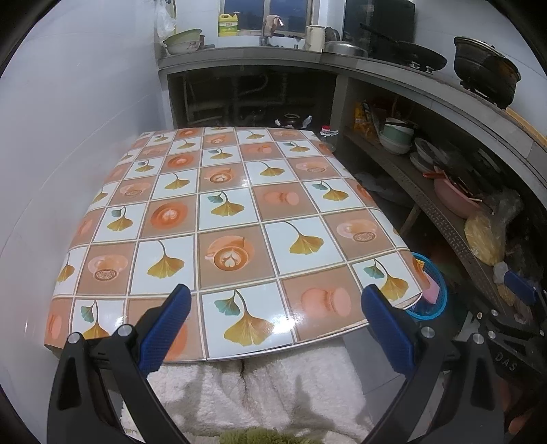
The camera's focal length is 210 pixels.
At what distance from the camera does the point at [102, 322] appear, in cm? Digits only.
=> 18.0
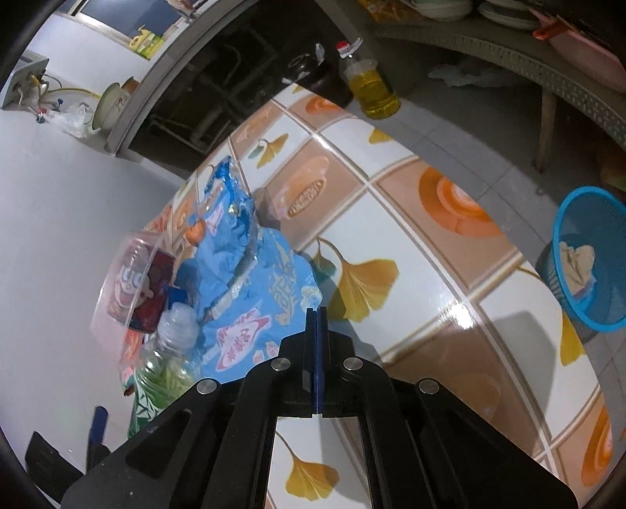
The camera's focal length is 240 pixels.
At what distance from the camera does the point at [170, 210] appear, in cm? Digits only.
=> 44.4
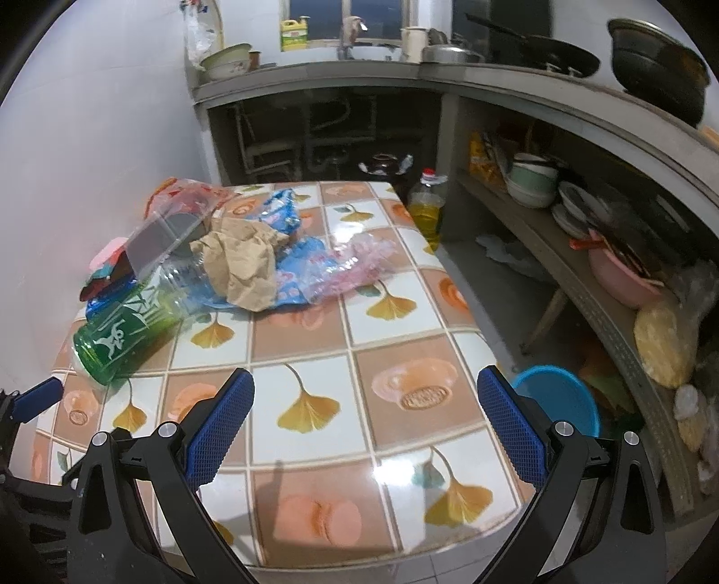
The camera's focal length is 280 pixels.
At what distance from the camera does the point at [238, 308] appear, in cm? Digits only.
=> 29.2
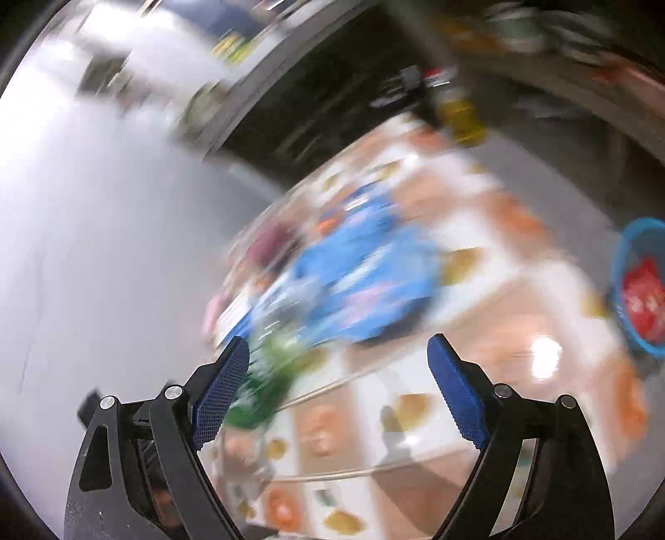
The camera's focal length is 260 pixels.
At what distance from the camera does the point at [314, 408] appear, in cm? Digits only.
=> 24.4
